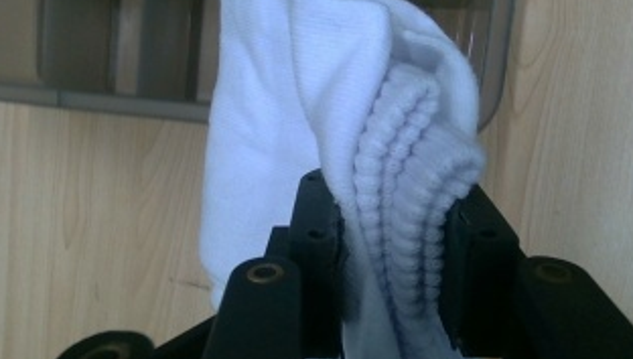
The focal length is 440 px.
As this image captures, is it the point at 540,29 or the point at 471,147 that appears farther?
the point at 540,29

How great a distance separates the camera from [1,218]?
12.80 inches

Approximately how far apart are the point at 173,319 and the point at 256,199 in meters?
0.210

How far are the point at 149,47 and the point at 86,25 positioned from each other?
0.063m

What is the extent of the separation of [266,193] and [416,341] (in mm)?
60

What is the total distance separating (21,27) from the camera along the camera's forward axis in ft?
0.965

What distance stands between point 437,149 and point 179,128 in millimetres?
235

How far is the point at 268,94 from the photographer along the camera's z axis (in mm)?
121

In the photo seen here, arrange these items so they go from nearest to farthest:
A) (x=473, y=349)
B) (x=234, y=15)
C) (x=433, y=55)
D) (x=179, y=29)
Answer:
(x=473, y=349)
(x=433, y=55)
(x=234, y=15)
(x=179, y=29)

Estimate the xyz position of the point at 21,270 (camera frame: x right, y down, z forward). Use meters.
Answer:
(-0.213, 0.066, 0.325)

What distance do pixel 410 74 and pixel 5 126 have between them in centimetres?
33.1

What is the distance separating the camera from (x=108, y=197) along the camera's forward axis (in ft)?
1.003

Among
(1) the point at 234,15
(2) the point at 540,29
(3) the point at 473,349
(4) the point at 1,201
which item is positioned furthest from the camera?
(4) the point at 1,201

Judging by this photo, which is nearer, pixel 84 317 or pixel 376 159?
pixel 376 159

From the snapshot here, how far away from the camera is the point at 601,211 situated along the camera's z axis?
24.3cm

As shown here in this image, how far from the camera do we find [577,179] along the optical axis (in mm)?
245

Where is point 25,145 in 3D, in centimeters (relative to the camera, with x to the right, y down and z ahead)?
(-20.4, -2.4, 31.6)

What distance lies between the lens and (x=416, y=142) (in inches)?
3.56

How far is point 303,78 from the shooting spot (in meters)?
0.095

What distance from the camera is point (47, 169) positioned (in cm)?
31.4

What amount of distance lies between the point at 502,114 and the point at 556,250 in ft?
0.282

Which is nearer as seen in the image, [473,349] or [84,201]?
[473,349]

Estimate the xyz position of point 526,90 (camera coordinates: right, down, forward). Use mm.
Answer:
(121, -51, 247)
